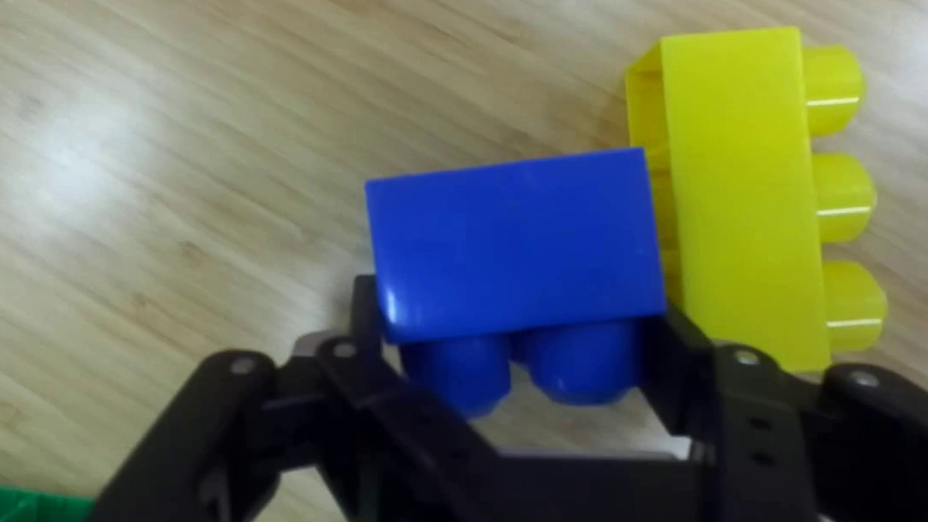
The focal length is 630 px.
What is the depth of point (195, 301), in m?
0.208
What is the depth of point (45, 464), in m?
0.210
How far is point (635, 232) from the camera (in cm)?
14.4
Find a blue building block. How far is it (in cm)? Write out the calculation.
Location: (517, 252)
Edges: (380, 304), (659, 269)
Span in the image = sqrt((659 - 380)^2 + (304 - 269)^2) = 281 px
Physical span: about 6.4 cm
Depth = focal length * physical span / span in the image = 630 * 6.4 / 281 = 14.3 cm
